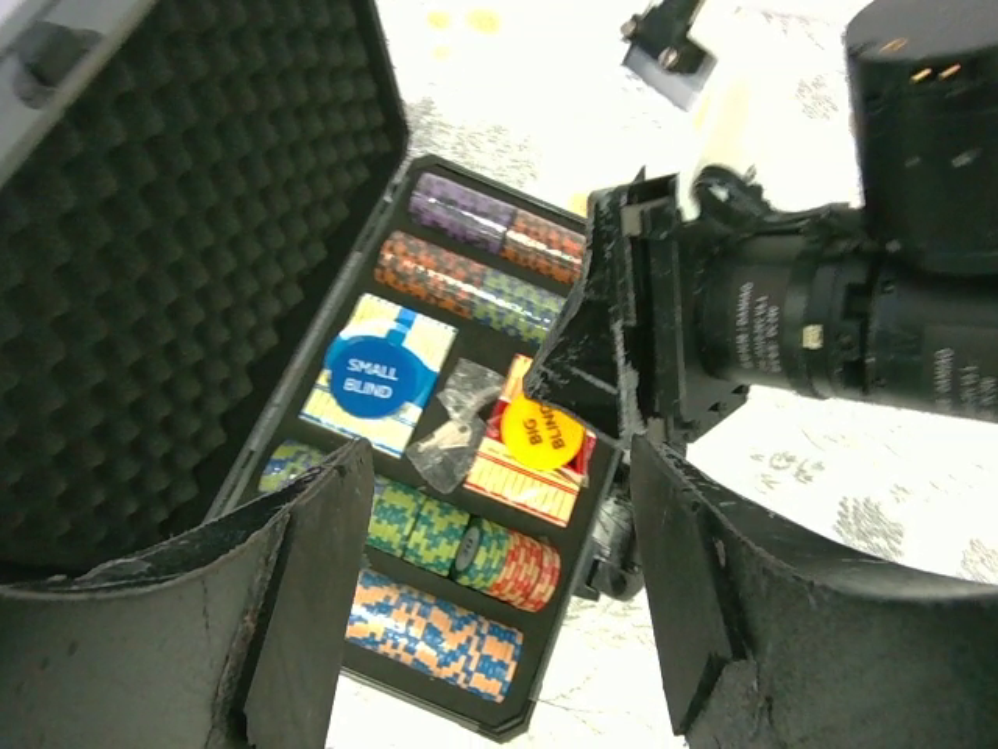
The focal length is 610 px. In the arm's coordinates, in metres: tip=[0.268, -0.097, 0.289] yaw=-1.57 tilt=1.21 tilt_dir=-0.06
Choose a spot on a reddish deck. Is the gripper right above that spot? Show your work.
Reddish deck: at (521, 481)
Going straight down, the gripper lands at: (452, 533)
Error right in the image ≈ 0.041 m
Error up in the image ≈ 0.031 m
Image right, in the arm's axes = (cos(yaw), sin(yaw)) = (cos(-1.57), sin(-1.57)) = (0.001, -1.000)
Image up, in the arm's axes = (-sin(yaw), cos(yaw)) = (1.000, 0.001)
Move = error right × image right + error up × image up = 0.041 × (0.001, -1.000) + 0.031 × (1.000, 0.001) = (0.031, -0.041) m
New position = tip + move = (0.268, -0.097) + (0.031, -0.041) = (0.299, -0.138) m
Distance to move = √(0.031² + (-0.041)²) = 0.051 m
Lined up (within 0.02 m)? 0.051 ≥ 0.02, so no
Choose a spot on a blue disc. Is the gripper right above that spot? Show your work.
Blue disc: at (376, 369)
Going straight down, the gripper lands at: (452, 533)
Error right in the image ≈ -0.048 m
Error up in the image ≈ 0.094 m
Image right, in the arm's axes = (cos(yaw), sin(yaw)) = (cos(-1.57), sin(-1.57)) = (0.001, -1.000)
Image up, in the arm's axes = (-sin(yaw), cos(yaw)) = (1.000, 0.001)
Move = error right × image right + error up × image up = -0.048 × (0.001, -1.000) + 0.094 × (1.000, 0.001) = (0.094, 0.048) m
New position = tip + move = (0.268, -0.097) + (0.094, 0.048) = (0.362, -0.049) m
Distance to move = √(0.094² + 0.048²) = 0.106 m
Lined up (within 0.02 m)? 0.106 ≥ 0.02, so no
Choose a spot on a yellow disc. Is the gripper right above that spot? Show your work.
Yellow disc: at (538, 433)
Going straight down, the gripper lands at: (452, 533)
Error right in the image ≈ 0.049 m
Error up in the image ≈ 0.057 m
Image right, in the arm's axes = (cos(yaw), sin(yaw)) = (cos(-1.57), sin(-1.57)) = (0.001, -1.000)
Image up, in the arm's axes = (-sin(yaw), cos(yaw)) = (1.000, 0.001)
Move = error right × image right + error up × image up = 0.049 × (0.001, -1.000) + 0.057 × (1.000, 0.001) = (0.057, -0.049) m
New position = tip + move = (0.268, -0.097) + (0.057, -0.049) = (0.325, -0.146) m
Distance to move = √(0.057² + (-0.049)²) = 0.075 m
Lined up (within 0.02 m)? 0.075 ≥ 0.02, so no
